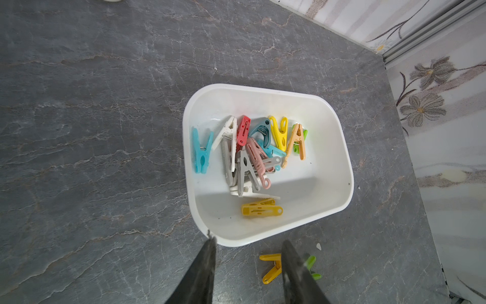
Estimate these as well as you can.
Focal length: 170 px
1. If a laser pointer's dot moved from the brighter teal clothespin at (201, 153) to the green clothespin at (296, 146) on a screen displaying this picture, would it travel right or left?
right
2. If the arm carries something sideways from the brighter teal clothespin at (201, 153) to the green clothespin at (296, 146), which direction does it move across the picture, right or left?
right
